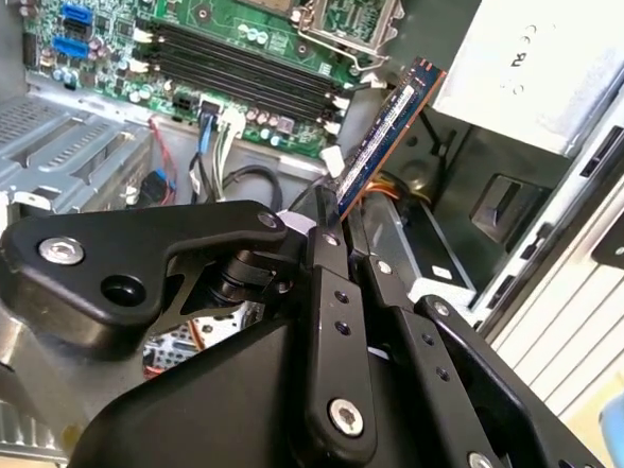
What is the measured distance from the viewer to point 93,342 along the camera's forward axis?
0.06 metres

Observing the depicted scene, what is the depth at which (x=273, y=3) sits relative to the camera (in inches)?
11.59

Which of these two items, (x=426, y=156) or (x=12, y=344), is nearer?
(x=12, y=344)

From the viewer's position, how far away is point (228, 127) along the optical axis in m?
0.32

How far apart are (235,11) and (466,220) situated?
0.757 feet

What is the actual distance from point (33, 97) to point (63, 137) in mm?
76

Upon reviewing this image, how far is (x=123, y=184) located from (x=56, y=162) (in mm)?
51

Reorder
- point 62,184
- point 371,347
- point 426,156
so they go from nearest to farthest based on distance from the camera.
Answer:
point 371,347 → point 62,184 → point 426,156

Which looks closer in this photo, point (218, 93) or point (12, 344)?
point (12, 344)

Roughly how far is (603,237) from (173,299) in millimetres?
474

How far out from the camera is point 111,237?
0.08 meters

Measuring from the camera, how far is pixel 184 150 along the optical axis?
35.9 centimetres

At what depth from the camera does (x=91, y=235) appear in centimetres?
7.5

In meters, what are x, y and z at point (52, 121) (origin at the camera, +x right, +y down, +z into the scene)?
(-0.190, -0.082, 0.303)

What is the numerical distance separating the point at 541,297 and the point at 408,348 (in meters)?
0.48

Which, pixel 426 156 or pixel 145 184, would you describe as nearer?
pixel 145 184

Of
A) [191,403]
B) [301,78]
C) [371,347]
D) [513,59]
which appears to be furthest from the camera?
[301,78]

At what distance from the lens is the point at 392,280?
0.395ft

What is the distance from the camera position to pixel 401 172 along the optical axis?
380mm

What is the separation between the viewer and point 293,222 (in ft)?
0.42

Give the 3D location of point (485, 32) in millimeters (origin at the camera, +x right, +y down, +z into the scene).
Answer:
(76, -89, 182)

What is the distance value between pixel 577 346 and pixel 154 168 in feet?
1.82

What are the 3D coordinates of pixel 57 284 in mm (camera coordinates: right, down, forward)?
(-38, 8, 62)
